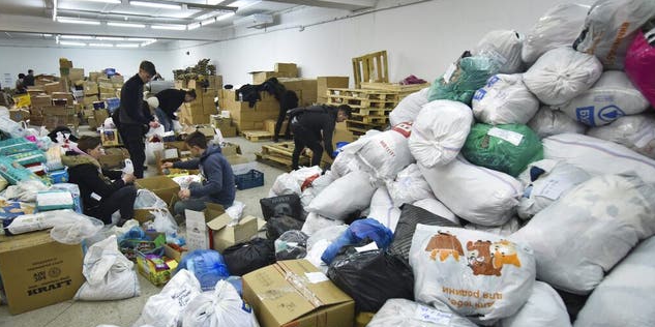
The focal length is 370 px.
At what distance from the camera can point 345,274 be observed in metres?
1.56

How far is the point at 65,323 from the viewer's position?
206cm

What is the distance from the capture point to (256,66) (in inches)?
443

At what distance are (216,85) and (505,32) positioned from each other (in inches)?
367

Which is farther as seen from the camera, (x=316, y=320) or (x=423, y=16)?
(x=423, y=16)

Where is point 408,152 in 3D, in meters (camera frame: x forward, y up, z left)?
(2.55, 0.08, -0.56)

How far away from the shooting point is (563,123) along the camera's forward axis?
6.97 ft

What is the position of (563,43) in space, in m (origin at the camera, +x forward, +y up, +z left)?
(2.17, 0.70, -1.39)

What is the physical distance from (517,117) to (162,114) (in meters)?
5.07

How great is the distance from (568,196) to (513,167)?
0.48 m

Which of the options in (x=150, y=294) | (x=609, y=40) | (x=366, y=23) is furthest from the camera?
(x=366, y=23)

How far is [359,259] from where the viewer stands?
1576 millimetres

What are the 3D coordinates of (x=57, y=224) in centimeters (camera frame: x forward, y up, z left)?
(216, -35, 158)

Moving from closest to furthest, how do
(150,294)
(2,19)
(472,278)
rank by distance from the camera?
(472,278) → (150,294) → (2,19)

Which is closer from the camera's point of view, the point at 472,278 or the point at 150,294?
the point at 472,278

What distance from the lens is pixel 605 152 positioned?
6.01 ft

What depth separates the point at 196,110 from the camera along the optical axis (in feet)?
30.4

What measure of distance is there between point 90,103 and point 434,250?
10811 millimetres

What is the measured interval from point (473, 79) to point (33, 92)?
8.44m

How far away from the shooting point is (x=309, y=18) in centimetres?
864

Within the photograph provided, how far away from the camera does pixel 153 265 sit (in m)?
2.46

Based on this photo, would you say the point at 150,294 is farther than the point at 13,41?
No

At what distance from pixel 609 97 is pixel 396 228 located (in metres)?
1.27
